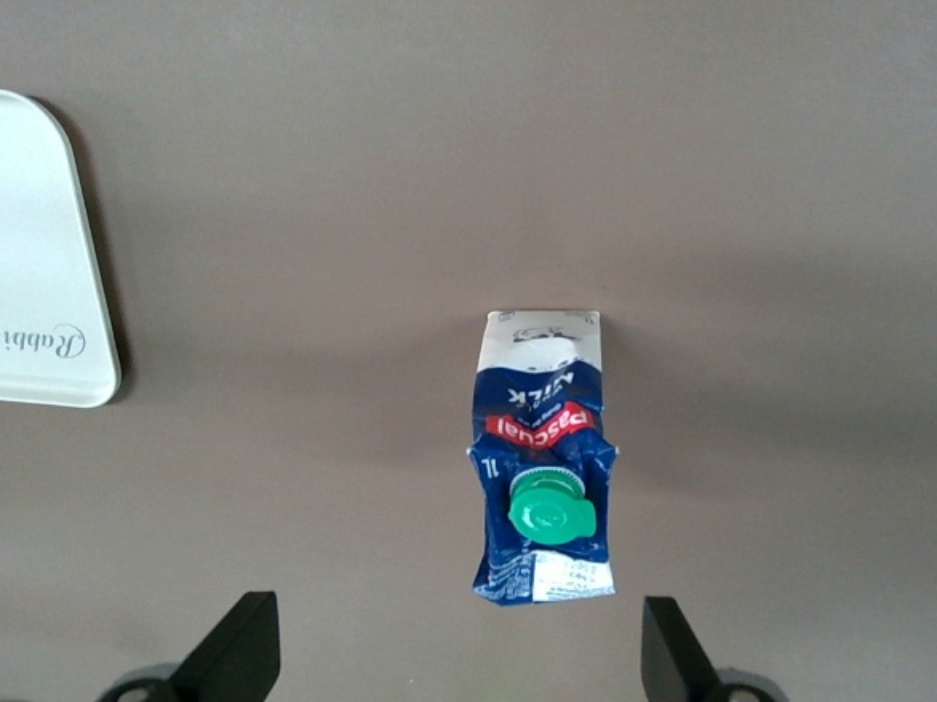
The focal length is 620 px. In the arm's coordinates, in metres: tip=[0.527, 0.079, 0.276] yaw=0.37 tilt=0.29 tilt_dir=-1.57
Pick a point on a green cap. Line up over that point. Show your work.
Green cap: pixel (552, 512)
Going straight down, the gripper lands at: (507, 426)
Offset right in the picture ≈ 0.021 m
Offset up in the picture ≈ -0.024 m
Picture right, in the arm's axes = (cos(yaw), sin(yaw)) = (cos(0.37), sin(0.37)) = (0.932, 0.362)
Picture up, in the arm's axes = (-sin(yaw), cos(yaw)) = (-0.362, 0.932)
Move = offset right * picture right + offset up * picture up = 0.021 * (0.932, 0.362) + (-0.024) * (-0.362, 0.932) = (0.028, -0.015) m
New position = tip + move = (0.527, 0.079) + (0.028, -0.015) = (0.555, 0.064) m
Length of the move = sqrt(0.028^2 + (-0.015)^2) = 0.032 m
Lined up before the move (within 0.02 m)? 0.032 >= 0.02, so no
